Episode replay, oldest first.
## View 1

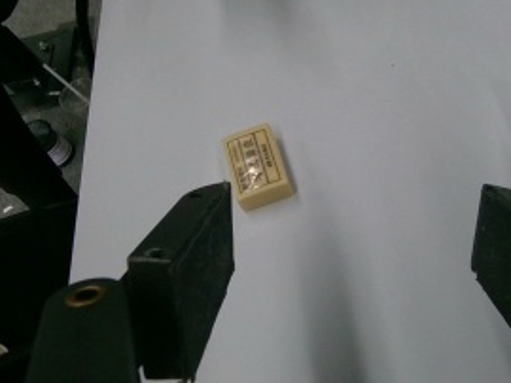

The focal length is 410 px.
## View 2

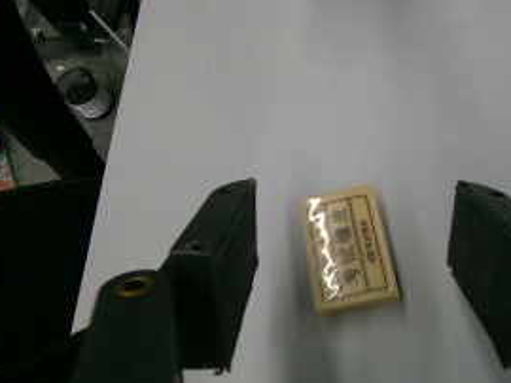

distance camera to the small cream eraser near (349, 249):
11 cm
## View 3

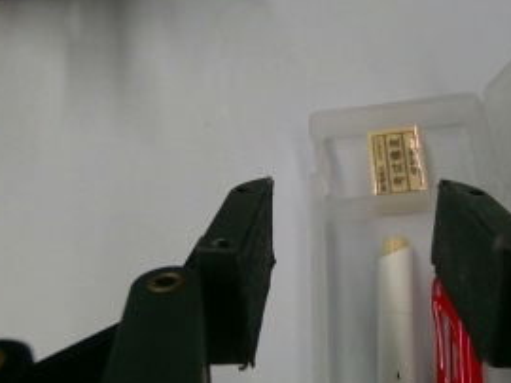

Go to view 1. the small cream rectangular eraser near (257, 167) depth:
17 cm
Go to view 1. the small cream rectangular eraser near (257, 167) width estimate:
2 cm
